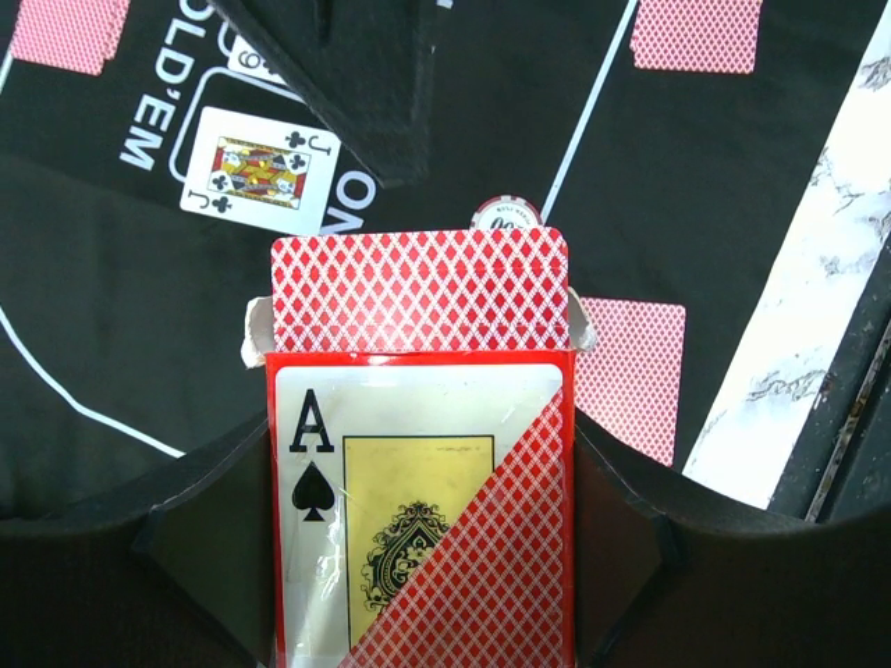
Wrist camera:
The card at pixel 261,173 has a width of 6.2 centimeters.
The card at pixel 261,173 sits 31.7 centimeters from the camera.
